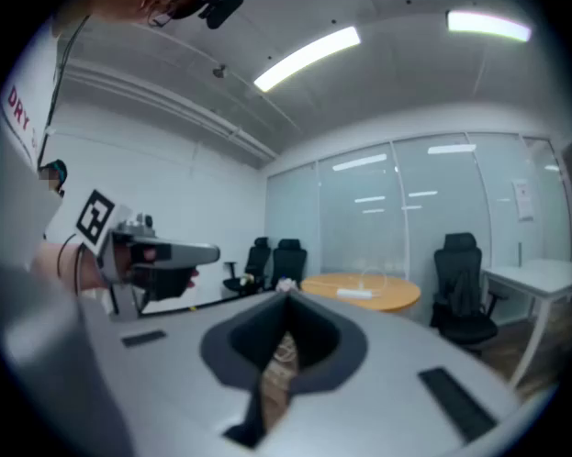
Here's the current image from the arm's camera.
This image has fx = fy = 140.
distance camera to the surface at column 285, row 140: 247 centimetres
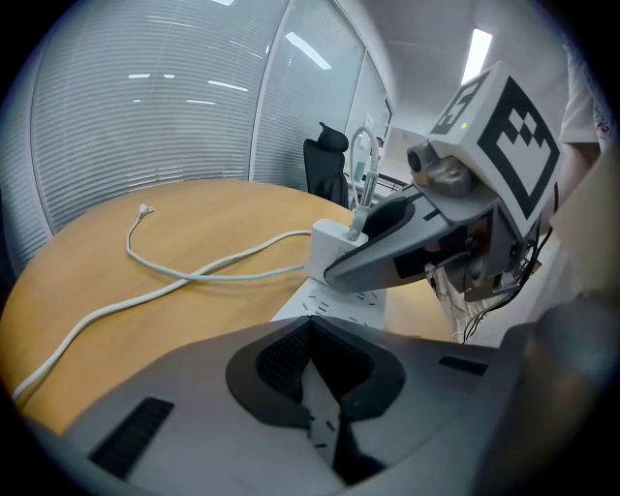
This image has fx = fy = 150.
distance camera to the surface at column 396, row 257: 8 centimetres
